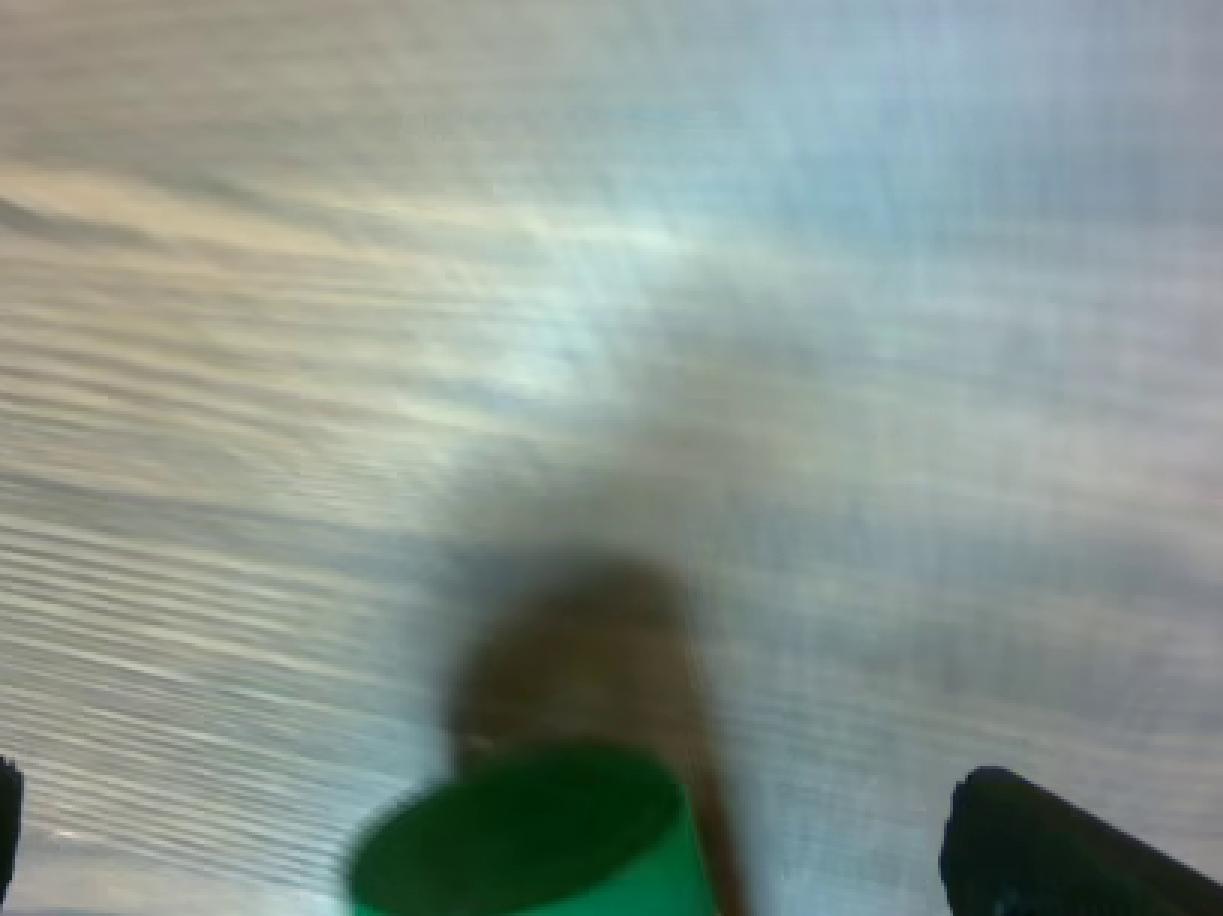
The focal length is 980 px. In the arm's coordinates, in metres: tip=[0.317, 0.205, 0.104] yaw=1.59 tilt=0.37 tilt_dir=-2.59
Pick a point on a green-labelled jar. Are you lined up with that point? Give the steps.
Green-labelled jar: pixel (530, 890)
Where the gripper would land: (589, 561)
Error right in the image ≈ -0.004 m
Error up in the image ≈ -0.042 m
Image right, in the arm's axes = (cos(yaw), sin(yaw)) = (cos(1.59), sin(1.59)) = (-0.019, 1.000)
Image up, in the arm's axes = (-sin(yaw), cos(yaw)) = (-1.000, -0.019)
Move = error right × image right + error up × image up = -0.004 × (-0.019, 1.000) + (-0.042) × (-1.000, -0.019) = (0.042, -0.003) m
Target = tip + move = (0.317, 0.205) + (0.042, -0.003) = (0.359, 0.202) m
Length of the move = √(0.042² + (-0.003)²) = 0.042 m
Lined up (within 0.02 m)? 0.042 ≥ 0.02, so no
